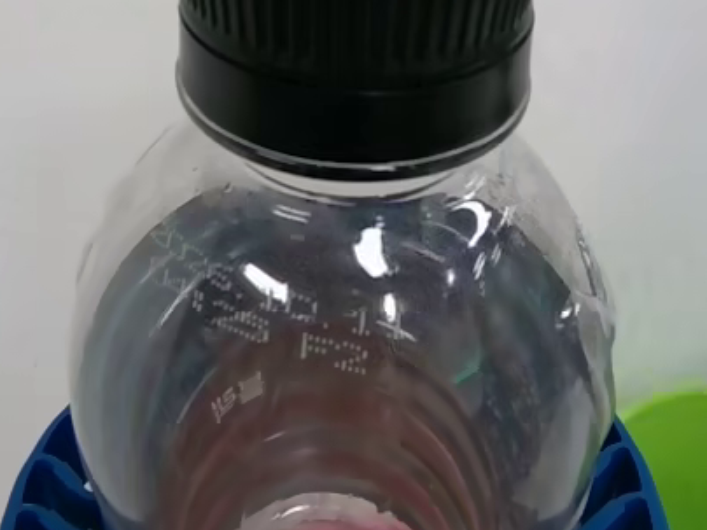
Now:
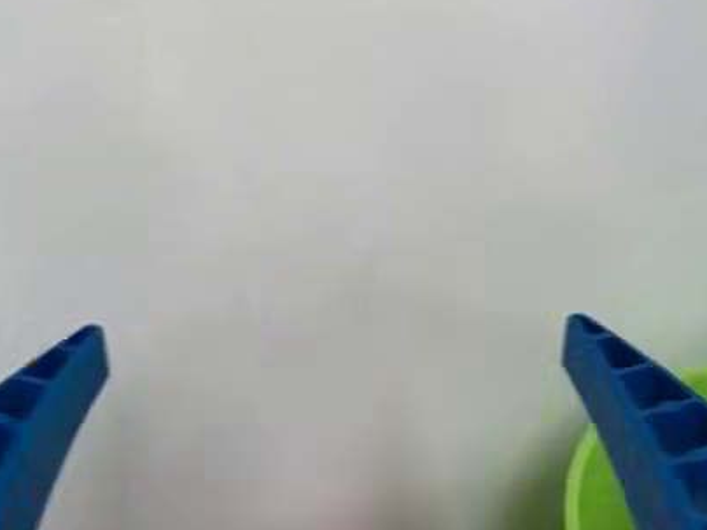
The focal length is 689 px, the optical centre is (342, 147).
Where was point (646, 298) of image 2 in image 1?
[653, 316]
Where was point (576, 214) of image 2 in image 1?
[596, 233]
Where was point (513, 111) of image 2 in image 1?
[547, 136]
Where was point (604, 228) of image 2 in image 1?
[619, 248]
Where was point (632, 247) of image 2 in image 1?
[643, 268]
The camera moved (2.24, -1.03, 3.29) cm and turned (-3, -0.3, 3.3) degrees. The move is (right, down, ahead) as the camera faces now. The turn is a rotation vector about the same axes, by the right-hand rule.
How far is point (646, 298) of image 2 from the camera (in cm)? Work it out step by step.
In image 1: (653, 316)
Lens distortion: small
With the camera's turn undone = (653, 316) rotated by (3, 0.3, -3.3) degrees = (662, 261)
Parallax in y = 261 − 298 = -37 px
Pixels from centre = 261 − 147 = 114 px
Depth = (focal length × move down − pixels from centre × move ahead) ÷ parallax = (689 × (-1.03) − 114 × 3.29) ÷ (-37) = (-709.67 − 375.06) ÷ (-37) = -1084.73 ÷ (-37) = 29.3 cm
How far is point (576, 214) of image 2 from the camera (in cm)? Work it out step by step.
In image 1: (596, 233)
Lens distortion: small
With the camera's turn undone = (596, 233) rotated by (3, 0.3, -3.3) degrees = (602, 182)
Parallax in y = 182 − 214 = -32 px
Pixels from centre = 182 − 147 = 35 px
Depth = (focal length × move down − pixels from centre × move ahead) ÷ parallax = (689 × (-1.03) − 35 × 3.29) ÷ (-32) = (-709.67 − 115.15) ÷ (-32) = -824.82 ÷ (-32) = 25.8 cm
